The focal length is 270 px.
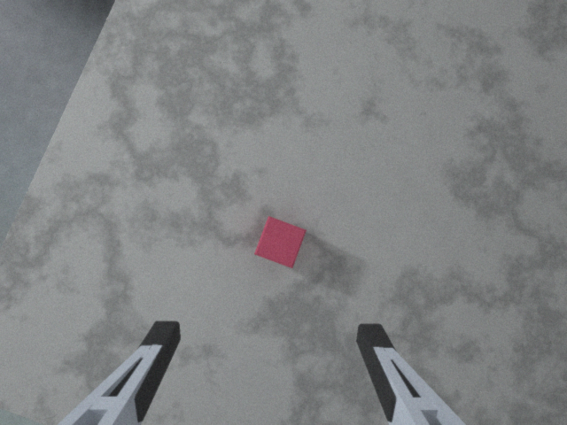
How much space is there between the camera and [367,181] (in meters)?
0.219

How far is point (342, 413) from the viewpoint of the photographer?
20.7cm

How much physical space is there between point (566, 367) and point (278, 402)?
23.1 cm

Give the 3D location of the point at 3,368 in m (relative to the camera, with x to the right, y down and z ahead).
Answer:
(-0.207, 0.115, 0.199)

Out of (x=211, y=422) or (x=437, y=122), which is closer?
(x=211, y=422)

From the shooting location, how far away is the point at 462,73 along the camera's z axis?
0.228 m

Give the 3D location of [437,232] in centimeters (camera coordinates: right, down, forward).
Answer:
(12.5, 1.6, 21.8)

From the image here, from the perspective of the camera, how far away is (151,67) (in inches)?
8.56

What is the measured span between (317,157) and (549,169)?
196 millimetres

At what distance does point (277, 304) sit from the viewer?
0.210 m

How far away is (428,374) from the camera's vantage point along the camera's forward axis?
0.692 ft

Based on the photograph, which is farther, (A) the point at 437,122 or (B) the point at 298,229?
(A) the point at 437,122

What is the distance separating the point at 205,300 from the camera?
20.8 cm

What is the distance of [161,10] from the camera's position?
22.1 centimetres

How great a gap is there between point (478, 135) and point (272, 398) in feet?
0.882

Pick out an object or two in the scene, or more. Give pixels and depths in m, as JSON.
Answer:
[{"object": "block", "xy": [280, 242], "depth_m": 0.185}]

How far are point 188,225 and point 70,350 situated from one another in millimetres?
126
